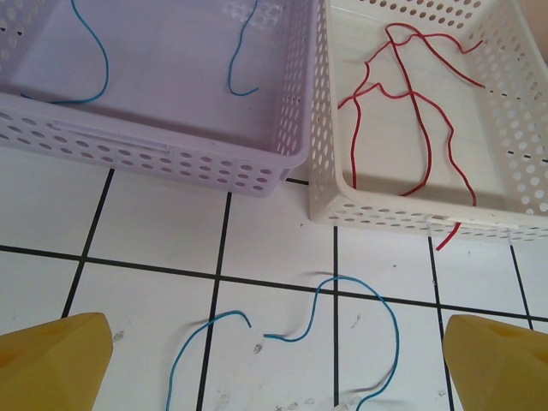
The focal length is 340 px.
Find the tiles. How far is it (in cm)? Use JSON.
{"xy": [155, 223], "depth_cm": 27.1}
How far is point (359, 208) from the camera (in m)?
0.263
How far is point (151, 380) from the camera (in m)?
0.227
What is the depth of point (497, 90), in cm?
40.9
